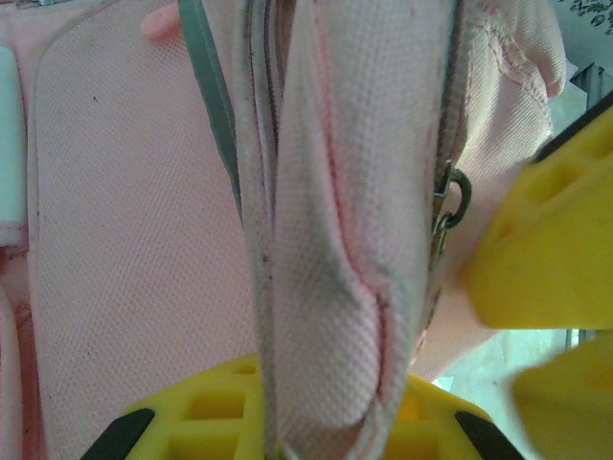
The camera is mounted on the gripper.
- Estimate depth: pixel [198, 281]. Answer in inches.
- I'd say 6.0 inches.
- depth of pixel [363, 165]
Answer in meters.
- Maybe 0.055 meters.
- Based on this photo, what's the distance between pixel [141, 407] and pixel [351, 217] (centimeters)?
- Just about 4.9 centimeters.
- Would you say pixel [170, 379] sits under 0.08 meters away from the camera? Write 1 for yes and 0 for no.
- 0
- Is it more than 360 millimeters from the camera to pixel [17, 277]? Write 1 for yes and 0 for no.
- 0
